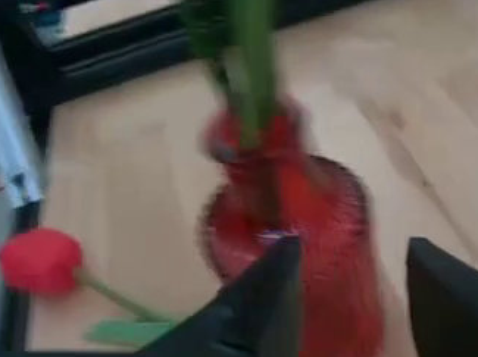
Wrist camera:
If a laser pointer held at the red vase located at x=291, y=193 put its dot on the stem located at x=83, y=276, in which direction across the image was it shining, right or left? -> left
Cutting a taut straight cable from the camera to each object, which object, the red vase located at x=291, y=193 or the stem located at x=83, y=276, gets the longer cable? -> the stem
To keep a tool well away from the stem located at x=83, y=276, on which side of the red vase located at x=291, y=193 should it wait, right or left in the image? -> right
